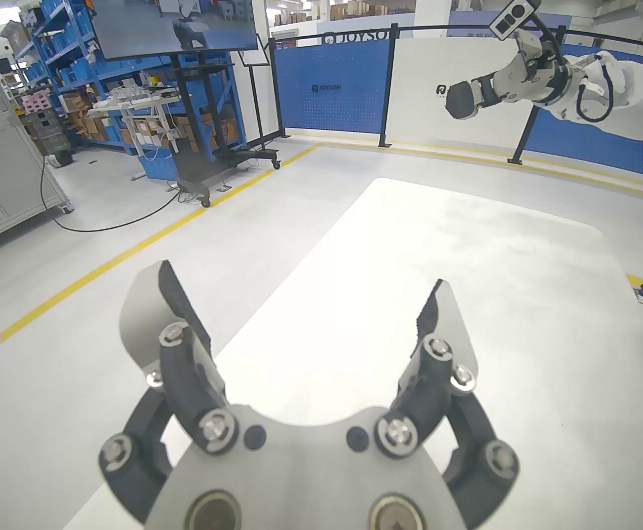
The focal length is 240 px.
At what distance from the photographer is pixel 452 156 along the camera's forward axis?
2617 mm

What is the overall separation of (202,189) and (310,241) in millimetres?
1067

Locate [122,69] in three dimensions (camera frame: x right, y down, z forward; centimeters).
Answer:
(-202.8, -220.6, 242.1)

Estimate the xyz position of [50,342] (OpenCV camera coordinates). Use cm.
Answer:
(-125.0, 35.4, 107.9)

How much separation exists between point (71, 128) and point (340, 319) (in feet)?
19.105

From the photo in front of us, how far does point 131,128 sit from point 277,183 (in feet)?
5.690

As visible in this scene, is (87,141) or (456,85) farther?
(87,141)

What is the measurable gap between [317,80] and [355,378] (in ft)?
11.933

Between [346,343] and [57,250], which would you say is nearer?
[346,343]

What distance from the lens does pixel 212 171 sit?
2288mm

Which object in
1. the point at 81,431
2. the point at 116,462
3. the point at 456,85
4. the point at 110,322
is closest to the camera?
the point at 116,462

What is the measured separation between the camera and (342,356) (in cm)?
32.1

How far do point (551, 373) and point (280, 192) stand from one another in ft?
6.929

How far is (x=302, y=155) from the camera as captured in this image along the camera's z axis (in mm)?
2893

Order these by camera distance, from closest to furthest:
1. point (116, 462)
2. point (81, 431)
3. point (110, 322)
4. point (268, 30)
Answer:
point (116, 462), point (81, 431), point (110, 322), point (268, 30)

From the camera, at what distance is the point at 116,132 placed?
334.2cm

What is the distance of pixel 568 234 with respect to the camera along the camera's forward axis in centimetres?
52.1

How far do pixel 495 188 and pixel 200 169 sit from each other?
104.15 inches

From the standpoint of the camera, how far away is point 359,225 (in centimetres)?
56.5

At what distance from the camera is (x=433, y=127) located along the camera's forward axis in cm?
261.5

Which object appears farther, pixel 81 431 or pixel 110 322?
pixel 110 322

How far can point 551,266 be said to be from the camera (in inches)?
17.46

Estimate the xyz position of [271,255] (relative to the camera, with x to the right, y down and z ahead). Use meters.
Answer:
(-0.222, -0.088, 1.496)
